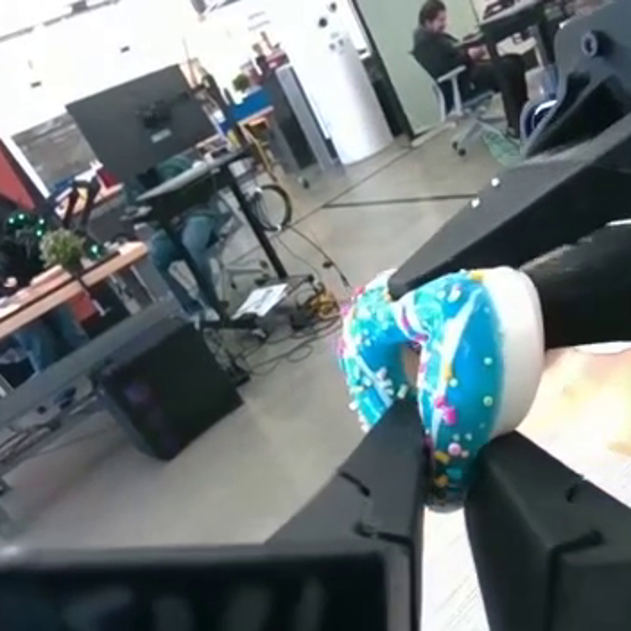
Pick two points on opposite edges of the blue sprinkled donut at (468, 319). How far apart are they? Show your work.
True size ≈ 3.7 cm
Opposite edges: (439, 278), (446, 508)
Size in pixels = sqrt((446 - 439)^2 + (508 - 278)^2) = 230 px
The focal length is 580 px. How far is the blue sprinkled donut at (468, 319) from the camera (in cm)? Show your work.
Depth = focal length * true size / size in pixels = 580 * 3.7 / 230 = 9.3 cm
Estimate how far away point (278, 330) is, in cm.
359.4
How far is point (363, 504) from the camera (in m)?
0.067
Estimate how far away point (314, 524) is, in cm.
6.2
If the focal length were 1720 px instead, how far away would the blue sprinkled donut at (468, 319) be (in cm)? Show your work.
Depth = focal length * true size / size in pixels = 1720 * 3.7 / 230 = 27.7 cm
